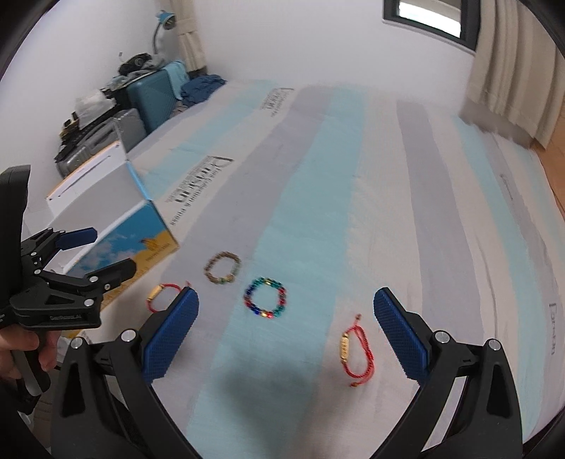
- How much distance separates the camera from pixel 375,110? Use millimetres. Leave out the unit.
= 751
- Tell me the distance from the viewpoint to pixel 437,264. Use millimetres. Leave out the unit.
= 335
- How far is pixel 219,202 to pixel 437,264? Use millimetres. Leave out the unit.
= 463
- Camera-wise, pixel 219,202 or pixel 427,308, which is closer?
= pixel 427,308
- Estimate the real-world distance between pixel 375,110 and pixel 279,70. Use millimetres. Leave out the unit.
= 556
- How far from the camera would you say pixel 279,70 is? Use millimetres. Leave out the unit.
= 912
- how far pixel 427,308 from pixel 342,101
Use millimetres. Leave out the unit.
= 849
